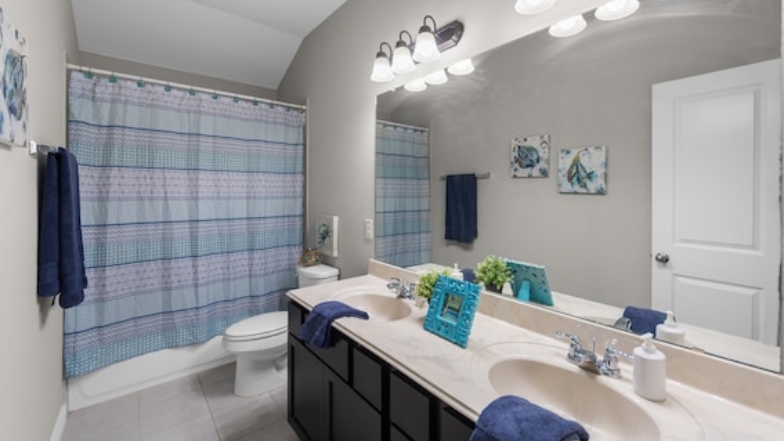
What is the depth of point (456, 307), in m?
1.25
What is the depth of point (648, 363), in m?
0.85
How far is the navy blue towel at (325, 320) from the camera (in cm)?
140.7
